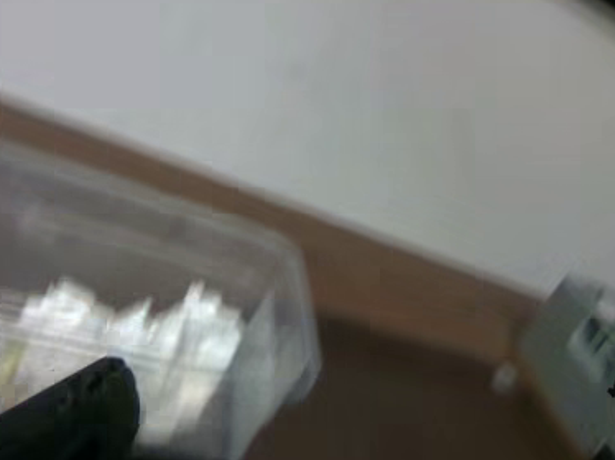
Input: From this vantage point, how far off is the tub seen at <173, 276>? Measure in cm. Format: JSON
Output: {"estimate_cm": 34.0}
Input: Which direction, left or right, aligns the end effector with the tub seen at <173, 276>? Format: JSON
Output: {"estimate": "left"}
